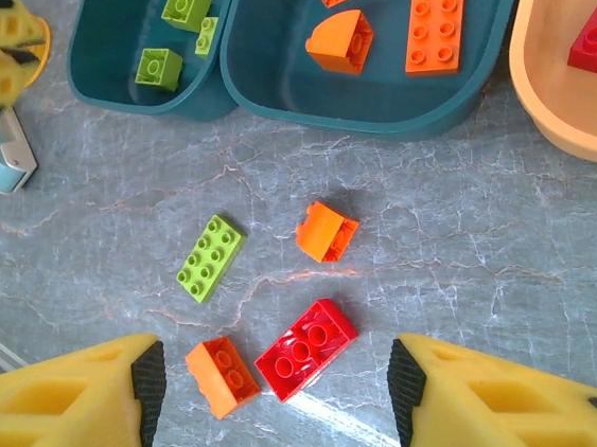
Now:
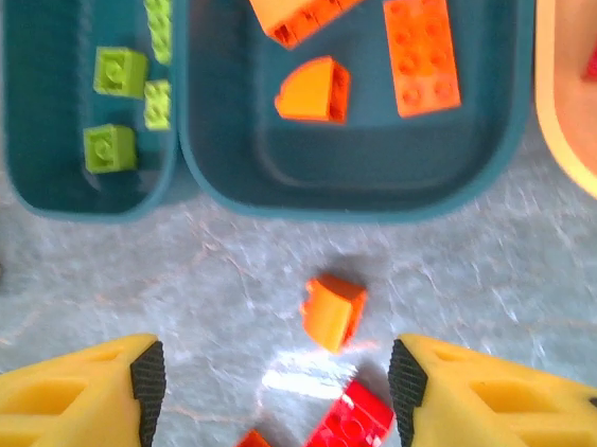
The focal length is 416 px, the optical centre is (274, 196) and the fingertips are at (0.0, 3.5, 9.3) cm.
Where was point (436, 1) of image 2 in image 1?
out of view
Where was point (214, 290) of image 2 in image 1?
[224, 207]
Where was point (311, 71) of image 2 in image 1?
[340, 18]
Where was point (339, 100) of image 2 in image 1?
[360, 52]
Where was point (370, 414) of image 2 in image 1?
[337, 324]
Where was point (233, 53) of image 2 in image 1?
[282, 0]
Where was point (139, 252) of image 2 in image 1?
[165, 166]
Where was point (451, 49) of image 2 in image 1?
[459, 24]
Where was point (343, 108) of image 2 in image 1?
[361, 61]
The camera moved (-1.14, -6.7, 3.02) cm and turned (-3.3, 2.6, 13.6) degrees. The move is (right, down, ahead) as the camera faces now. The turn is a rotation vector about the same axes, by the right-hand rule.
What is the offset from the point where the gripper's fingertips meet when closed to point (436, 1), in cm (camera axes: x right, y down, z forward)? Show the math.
Same point in image 1: out of view, so can't triangulate
Depth by eye: about 21.5 cm
Right of the camera = (x - centre x) * depth / focal length = (436 - 274) * 21.5 / 416 = 8.4 cm
Down from the camera = (y - centre y) * depth / focal length = (1 - 196) * 21.5 / 416 = -10.1 cm
From the fingertips = (right, down, depth) - fingertips = (8.4, -10.1, 21.5) - (0.0, 3.5, 9.3) = (8.4, -13.6, 12.2) cm
Between the fingers? no
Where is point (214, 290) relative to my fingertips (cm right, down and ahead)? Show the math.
Same point in image 1: (224, 207)
Lens distortion: small
Without the rotation = (224, 207) rotated by (3.3, -2.6, -13.6) degrees = (206, 197)
Disparity in y = 197 - 290 = -93 px
Pixels from centre = 197 - 196 = 1 px
Depth = (focal length * move down - pixels from centre * move ahead) / disparity = (416 * (-6.7) - 1 * 3.02) / (-93) = (-2787.2 - 3.02) / (-93) = -2790.22 / (-93) = 30.0 cm
Right of the camera = (x - centre x) * depth / focal length = (214 - 274) * 30.0 / 416 = -4.3 cm
Down from the camera = (y - centre y) * depth / focal length = (290 - 196) * 30.0 / 416 = 6.8 cm
From the fingertips = (right, down, depth) - fingertips = (-4.3, 6.8, 30.0) - (0.0, 3.5, 9.3) = (-4.3, 3.3, 20.7) cm
Between the fingers? no
